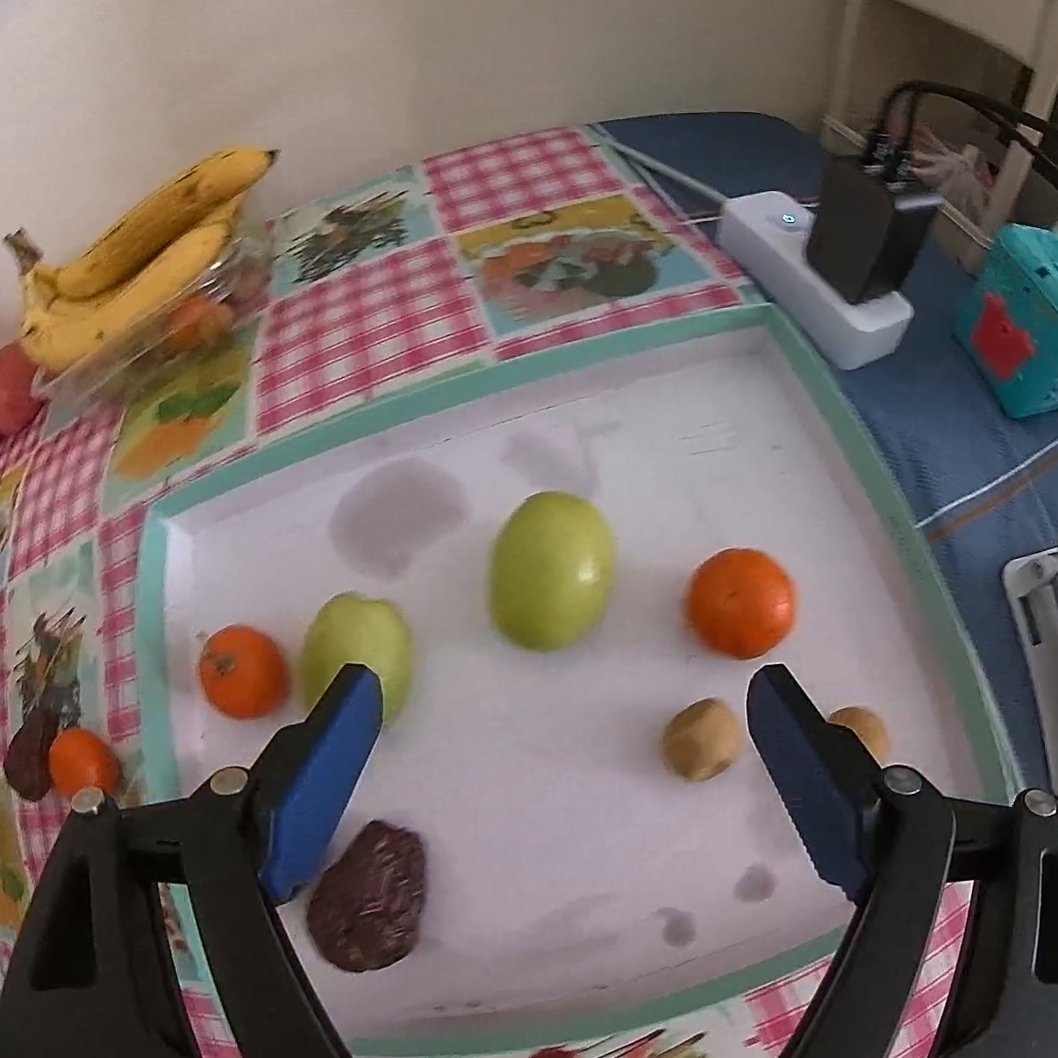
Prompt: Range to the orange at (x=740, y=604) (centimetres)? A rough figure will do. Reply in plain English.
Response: The orange at (x=740, y=604) lies at roughly 15 cm from the camera.

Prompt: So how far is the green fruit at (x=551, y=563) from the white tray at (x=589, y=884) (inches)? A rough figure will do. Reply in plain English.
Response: Taking depth into account, the green fruit at (x=551, y=563) and the white tray at (x=589, y=884) are 4 in apart.

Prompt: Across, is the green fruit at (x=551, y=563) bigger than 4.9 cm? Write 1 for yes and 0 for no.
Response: 0

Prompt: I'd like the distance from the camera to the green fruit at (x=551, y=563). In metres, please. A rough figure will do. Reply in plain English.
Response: The estimated depth of the green fruit at (x=551, y=563) from the camera is 0.15 m.

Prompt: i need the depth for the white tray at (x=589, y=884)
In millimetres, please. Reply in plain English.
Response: The estimated depth of the white tray at (x=589, y=884) from the camera is 147 mm.

